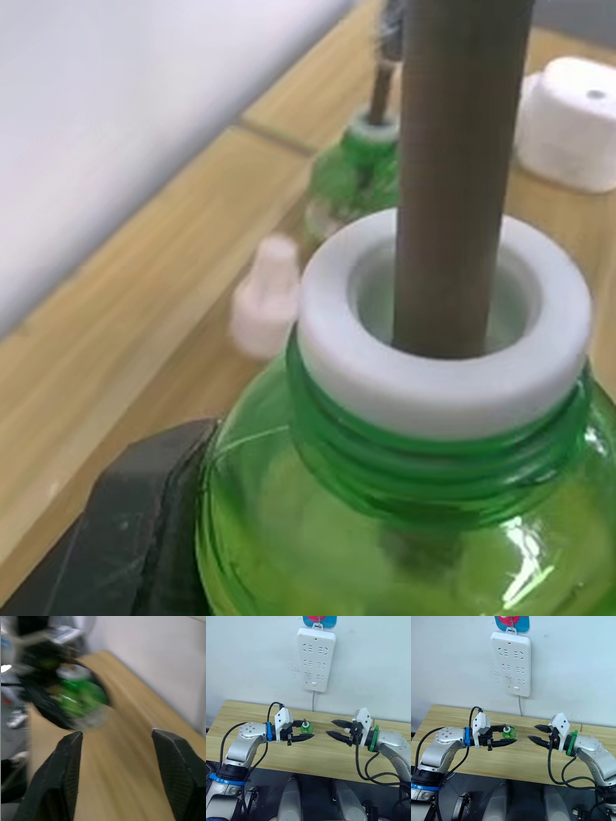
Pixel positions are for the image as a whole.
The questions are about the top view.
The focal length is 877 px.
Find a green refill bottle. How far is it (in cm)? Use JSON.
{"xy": [427, 603], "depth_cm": 6.8}
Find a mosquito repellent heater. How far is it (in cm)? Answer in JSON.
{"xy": [582, 118], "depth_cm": 39.5}
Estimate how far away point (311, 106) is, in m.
0.441
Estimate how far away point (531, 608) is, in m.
0.069
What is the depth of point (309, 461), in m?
0.072
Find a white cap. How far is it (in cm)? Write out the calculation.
Pixel: (267, 295)
Endpoints: (243, 352), (294, 240)
Apparent span = sqrt((294 - 243)^2 + (352 - 240)^2) = 123 px
Actual span ≈ 4.3 cm
Depth = focal length * actual span / apparent span = 877 * 4.3 / 123 = 30.7 cm
